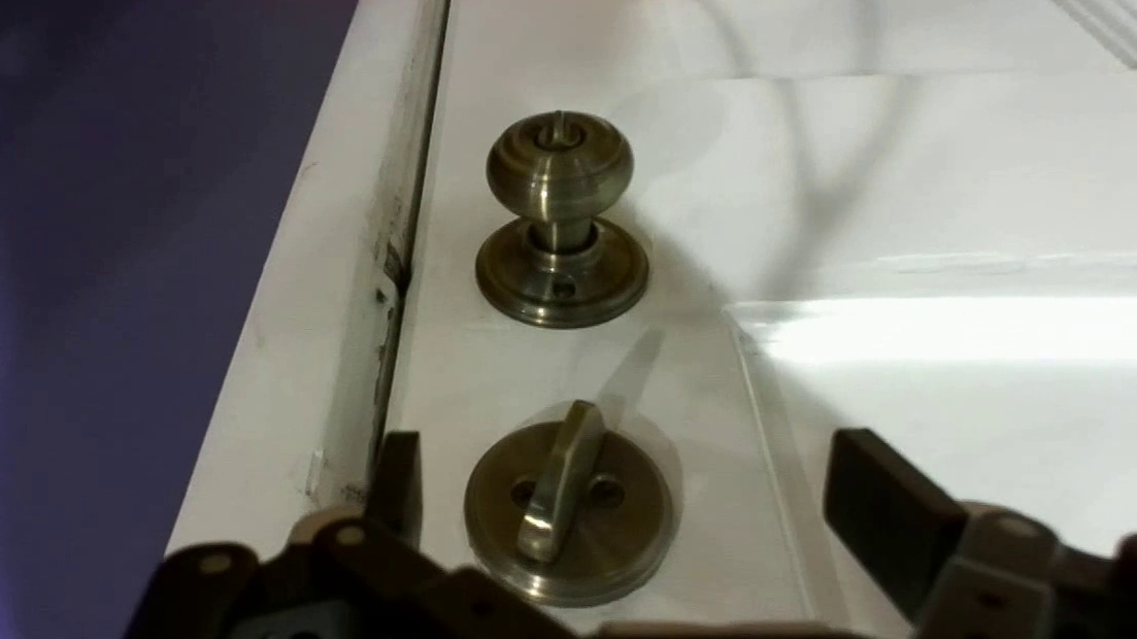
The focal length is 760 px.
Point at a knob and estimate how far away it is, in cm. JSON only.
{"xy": [560, 185], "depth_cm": 25.7}
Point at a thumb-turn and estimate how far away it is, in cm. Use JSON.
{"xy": [565, 481], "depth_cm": 20.5}
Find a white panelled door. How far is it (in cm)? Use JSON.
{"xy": [1003, 406], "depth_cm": 27.4}
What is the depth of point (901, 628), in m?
0.22
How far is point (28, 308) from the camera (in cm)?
30.2
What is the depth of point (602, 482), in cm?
22.9
